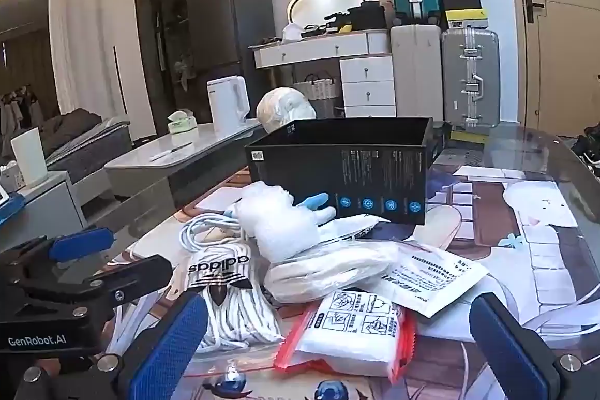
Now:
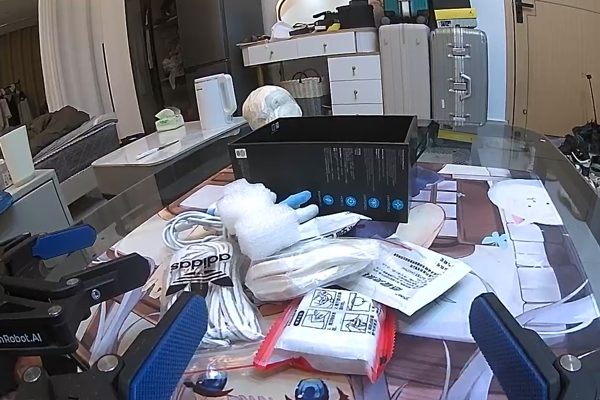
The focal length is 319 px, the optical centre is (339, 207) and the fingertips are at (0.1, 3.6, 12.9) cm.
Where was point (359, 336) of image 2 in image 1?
[379, 338]
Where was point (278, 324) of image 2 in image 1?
[297, 326]
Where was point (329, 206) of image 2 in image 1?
[346, 208]
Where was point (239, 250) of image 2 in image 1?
[258, 252]
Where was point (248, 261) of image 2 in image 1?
[266, 263]
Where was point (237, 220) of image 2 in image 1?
[256, 223]
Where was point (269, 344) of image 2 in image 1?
[289, 346]
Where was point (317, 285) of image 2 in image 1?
[337, 288]
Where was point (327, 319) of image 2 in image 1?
[348, 321]
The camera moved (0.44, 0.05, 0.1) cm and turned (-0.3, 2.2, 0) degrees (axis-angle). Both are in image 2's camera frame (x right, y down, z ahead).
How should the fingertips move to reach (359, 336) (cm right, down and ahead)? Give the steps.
In image 1: (379, 338)
Lens distortion: small
Corrected for the turn = (379, 338) rotated by (0.3, -2.2, 0) degrees = (367, 336)
Shift in x = 367 - 359 = 8 px, too small to triangulate
Estimated depth ≈ 14.8 cm
Right of the camera ≈ 1.0 cm
Down from the camera ≈ 6.4 cm
From the fingertips = (right, down, depth) - fingertips = (1.0, 6.4, 14.8) - (0.1, 3.6, 12.9) = (0.9, 2.8, 1.9) cm
Would closing now pinch that exact spot? no
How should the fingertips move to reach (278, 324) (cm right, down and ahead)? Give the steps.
In image 1: (297, 326)
Lens distortion: small
Corrected for the turn = (297, 326) rotated by (0.3, -2.2, 0) degrees = (285, 325)
Shift in x = 285 - 278 = 7 px, too small to triangulate
Estimated depth ≈ 17.4 cm
Right of the camera ≈ -3.6 cm
Down from the camera ≈ 6.8 cm
From the fingertips = (right, down, depth) - fingertips = (-3.6, 6.8, 17.4) - (0.1, 3.6, 12.9) = (-3.7, 3.2, 4.5) cm
Would closing now pinch that exact spot? no
